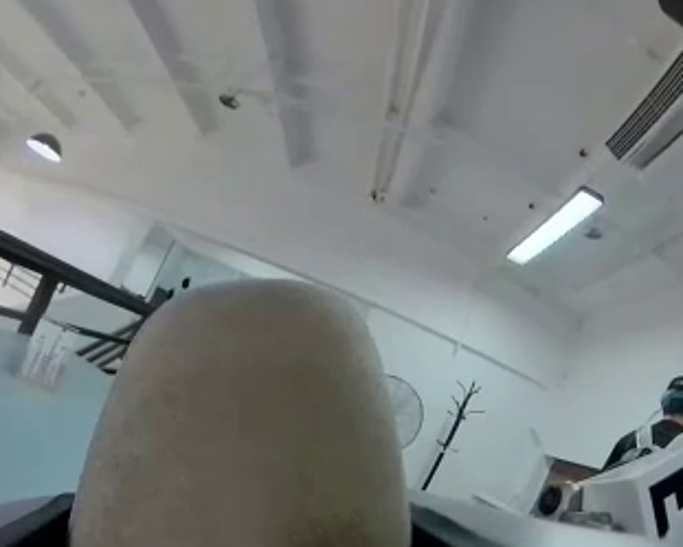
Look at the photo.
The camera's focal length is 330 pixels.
the spot at column 23, row 416 observed depth ... 0.33 m
the spot at column 354, row 128 observed depth ... 3.63 m
the spot at column 247, row 110 observed depth ... 3.83 m
the spot at column 99, row 181 observed depth ... 4.19 m
the spot at column 508, row 484 observed depth ... 3.31 m
